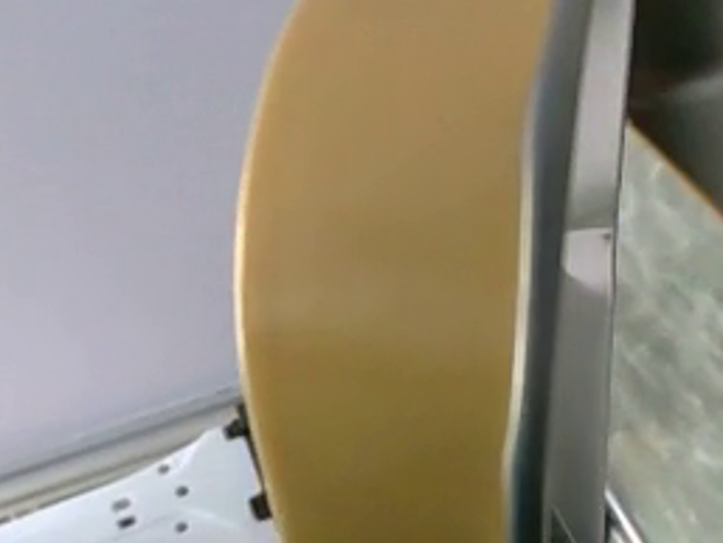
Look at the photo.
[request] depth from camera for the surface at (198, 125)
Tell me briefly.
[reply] The camera sees the surface at (198, 125) at a depth of 78 centimeters.
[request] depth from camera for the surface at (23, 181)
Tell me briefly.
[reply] The camera sees the surface at (23, 181) at a depth of 76 centimeters.
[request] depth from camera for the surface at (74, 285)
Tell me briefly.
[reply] The camera sees the surface at (74, 285) at a depth of 83 centimeters.
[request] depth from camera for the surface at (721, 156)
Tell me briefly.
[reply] The camera sees the surface at (721, 156) at a depth of 26 centimeters.
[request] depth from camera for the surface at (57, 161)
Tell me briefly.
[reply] The camera sees the surface at (57, 161) at a depth of 76 centimeters.
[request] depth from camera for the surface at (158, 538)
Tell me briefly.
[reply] The camera sees the surface at (158, 538) at a depth of 54 centimeters.
